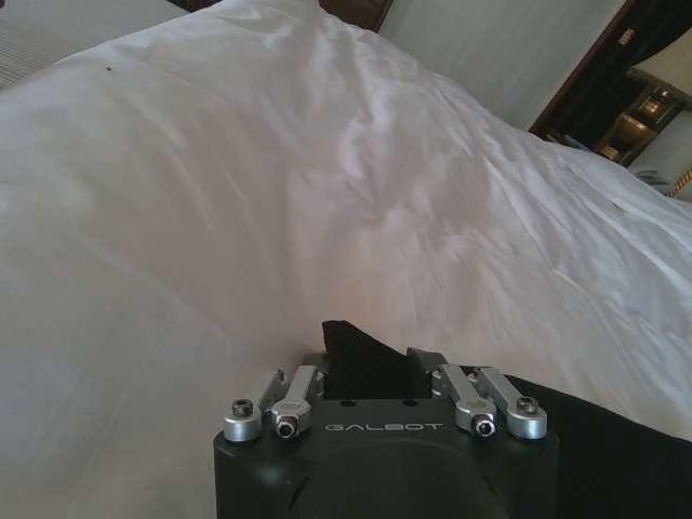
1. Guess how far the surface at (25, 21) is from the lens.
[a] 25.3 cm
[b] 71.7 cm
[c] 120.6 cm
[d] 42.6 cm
b
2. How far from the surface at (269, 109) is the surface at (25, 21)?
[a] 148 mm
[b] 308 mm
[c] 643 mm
c
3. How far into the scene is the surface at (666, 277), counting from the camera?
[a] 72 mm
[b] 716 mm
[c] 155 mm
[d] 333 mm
b
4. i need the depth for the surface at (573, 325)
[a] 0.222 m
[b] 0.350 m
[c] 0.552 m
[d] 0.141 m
b
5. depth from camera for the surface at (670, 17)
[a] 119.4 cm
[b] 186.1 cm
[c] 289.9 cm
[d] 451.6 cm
c
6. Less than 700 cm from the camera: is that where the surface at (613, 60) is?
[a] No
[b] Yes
b
